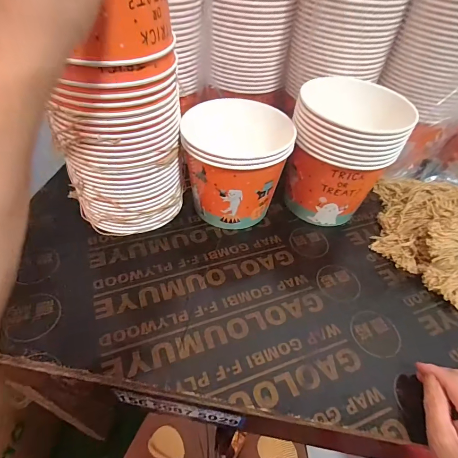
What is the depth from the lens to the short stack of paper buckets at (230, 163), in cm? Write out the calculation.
Edge pixels: (237, 98), (237, 229)
Actual span parallel to the image plane: about 20.9 cm
Apparent span = 229 - 98 = 131 px
Focal length: about 310 px
Distance = focal length * actual span / apparent span = 310 * 20.9 / 131 = 49.5 cm
